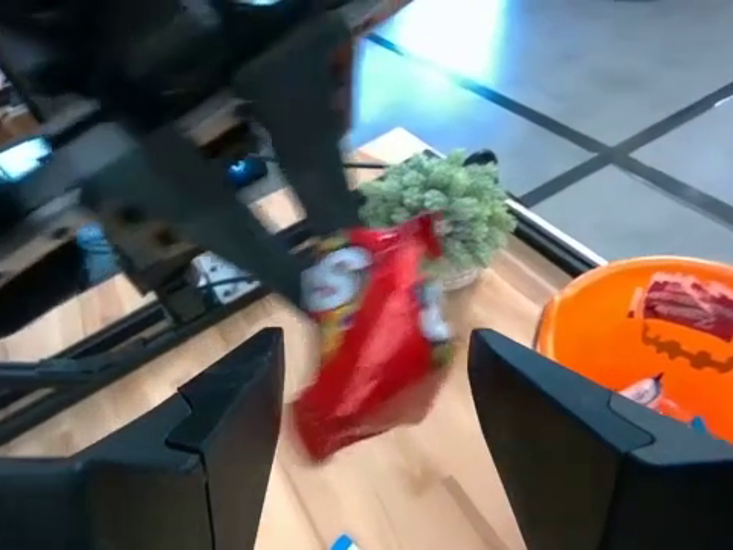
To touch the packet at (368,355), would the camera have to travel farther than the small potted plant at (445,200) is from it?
No

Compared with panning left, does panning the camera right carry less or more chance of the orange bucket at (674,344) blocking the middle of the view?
More

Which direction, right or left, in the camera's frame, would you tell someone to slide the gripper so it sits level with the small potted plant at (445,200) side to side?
Right

